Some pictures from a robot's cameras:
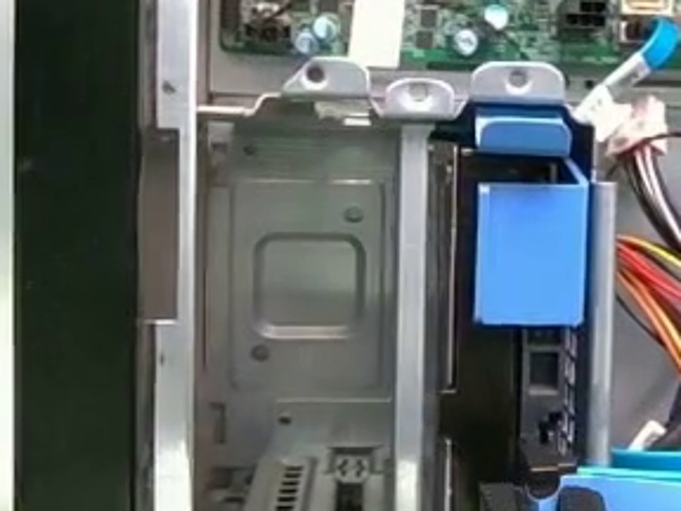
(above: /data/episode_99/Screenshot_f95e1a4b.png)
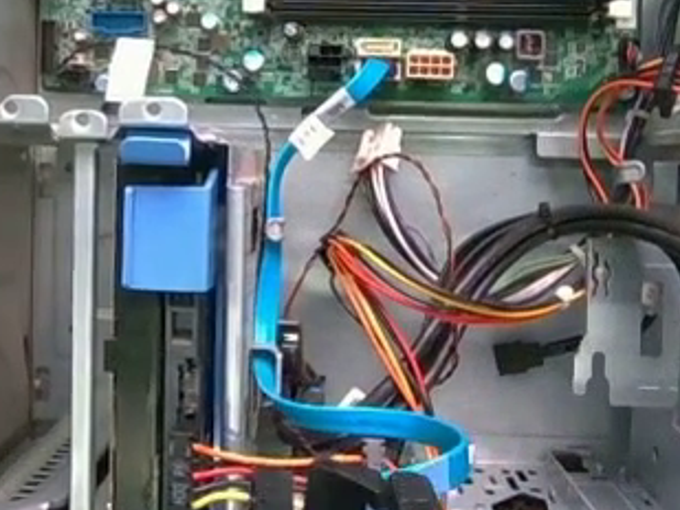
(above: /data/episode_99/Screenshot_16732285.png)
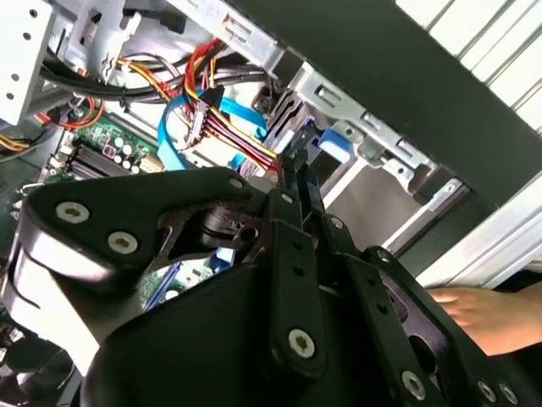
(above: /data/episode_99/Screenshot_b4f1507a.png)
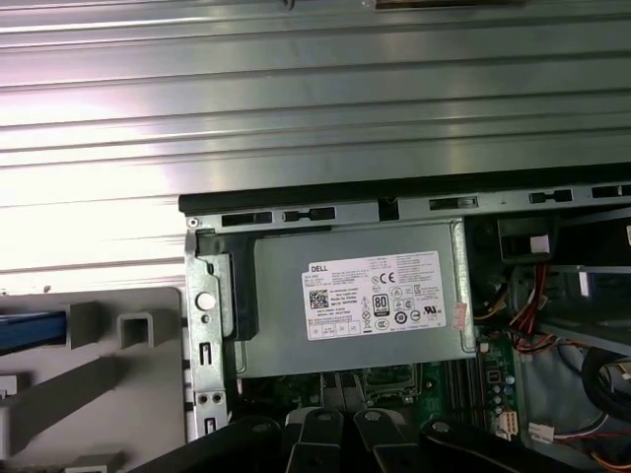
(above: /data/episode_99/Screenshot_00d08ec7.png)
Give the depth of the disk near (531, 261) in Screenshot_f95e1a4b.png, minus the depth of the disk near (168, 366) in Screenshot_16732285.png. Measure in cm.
-5
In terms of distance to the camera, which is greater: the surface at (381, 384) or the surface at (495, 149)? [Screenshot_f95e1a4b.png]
surface at (381, 384)
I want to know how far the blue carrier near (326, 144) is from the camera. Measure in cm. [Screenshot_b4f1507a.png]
16
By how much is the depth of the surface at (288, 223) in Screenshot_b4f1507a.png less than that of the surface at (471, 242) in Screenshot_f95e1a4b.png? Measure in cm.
7
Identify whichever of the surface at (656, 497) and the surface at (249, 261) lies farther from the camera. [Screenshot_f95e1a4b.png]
surface at (249, 261)
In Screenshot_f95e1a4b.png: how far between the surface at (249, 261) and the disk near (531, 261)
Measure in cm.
17
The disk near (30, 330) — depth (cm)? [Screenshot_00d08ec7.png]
29
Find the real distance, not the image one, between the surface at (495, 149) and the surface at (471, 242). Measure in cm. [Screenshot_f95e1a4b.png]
2
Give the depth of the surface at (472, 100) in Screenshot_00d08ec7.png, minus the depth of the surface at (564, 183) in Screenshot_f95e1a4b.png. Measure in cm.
22
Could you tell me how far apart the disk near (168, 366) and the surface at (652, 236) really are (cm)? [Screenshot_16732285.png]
16
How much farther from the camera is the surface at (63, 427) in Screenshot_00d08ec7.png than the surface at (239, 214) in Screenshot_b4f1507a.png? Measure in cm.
25
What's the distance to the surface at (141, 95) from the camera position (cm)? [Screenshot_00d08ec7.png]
38
